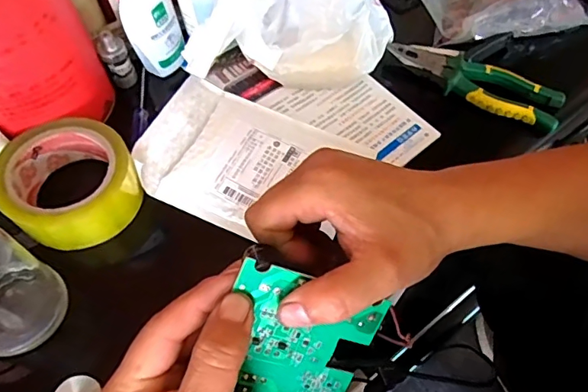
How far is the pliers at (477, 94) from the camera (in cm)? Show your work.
Edge pixels: (388, 51), (556, 117)
True size parallel to the image plane ≈ 19.3 cm
Size in the image = √((556 - 388)² + (117 - 51)²) = 180 px
Focal length ≈ 490 px
Depth = focal length · true size / size in the image = 490 · 19.3 / 180 = 52.5 cm
